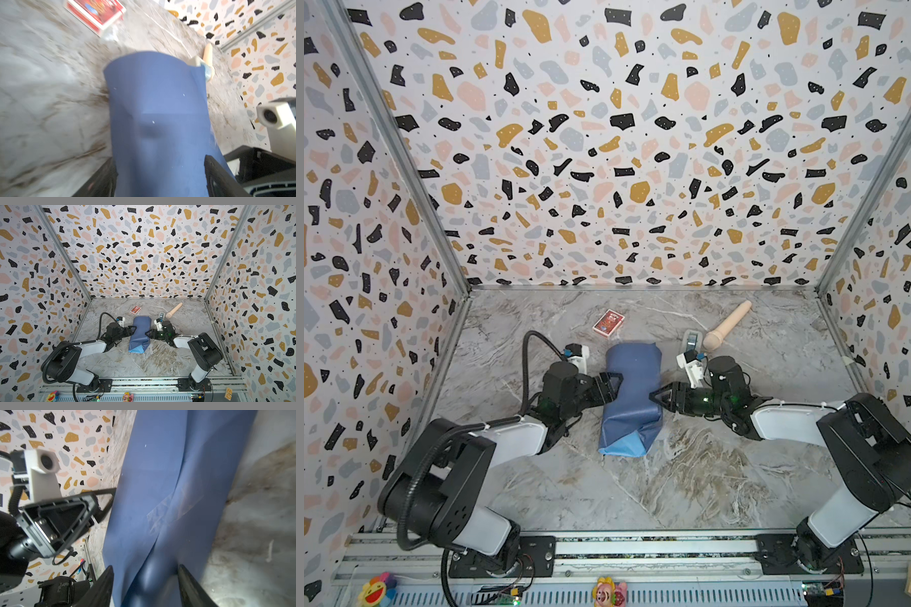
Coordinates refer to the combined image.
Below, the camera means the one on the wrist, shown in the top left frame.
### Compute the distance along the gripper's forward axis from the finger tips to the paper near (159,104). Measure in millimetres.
Estimated 50 mm.

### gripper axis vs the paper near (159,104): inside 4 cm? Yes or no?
Yes.

